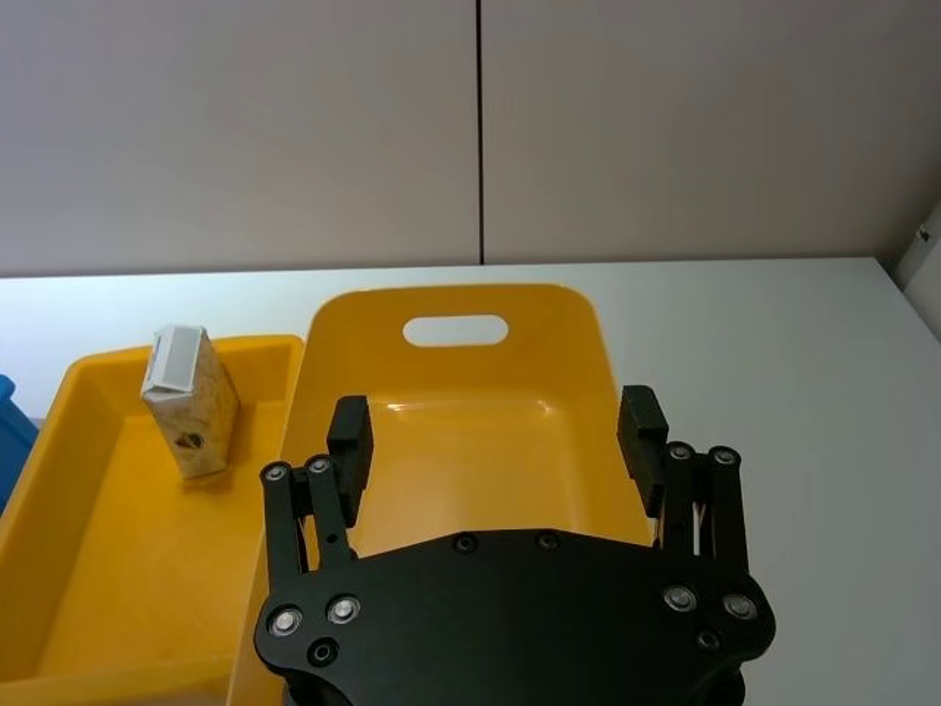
nearest pick (the small white-grey carton, the basket): the small white-grey carton
the small white-grey carton size along longest axis: 117 millimeters
